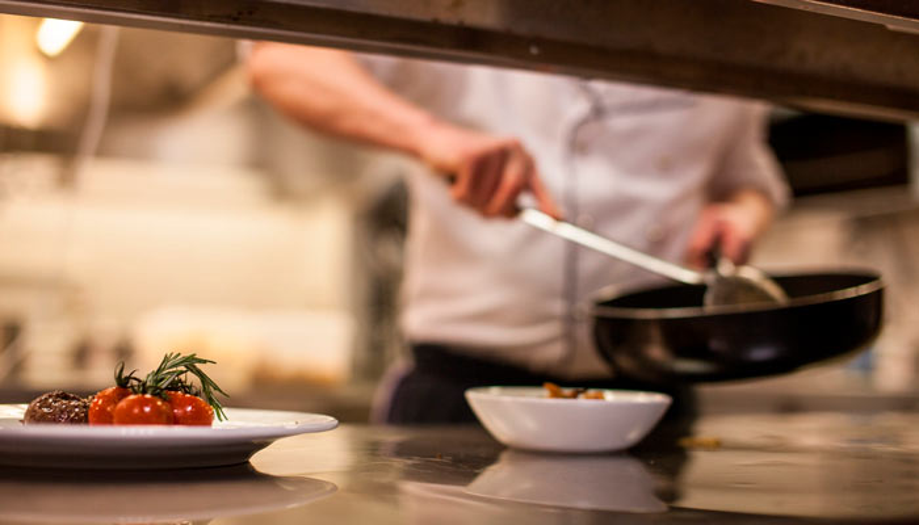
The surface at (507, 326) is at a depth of 1.570 m.
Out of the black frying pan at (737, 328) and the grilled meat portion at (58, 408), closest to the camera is the grilled meat portion.
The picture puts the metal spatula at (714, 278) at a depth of 1.344 m.
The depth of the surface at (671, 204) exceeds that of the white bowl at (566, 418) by 0.579 m.
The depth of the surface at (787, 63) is 1.155 m.
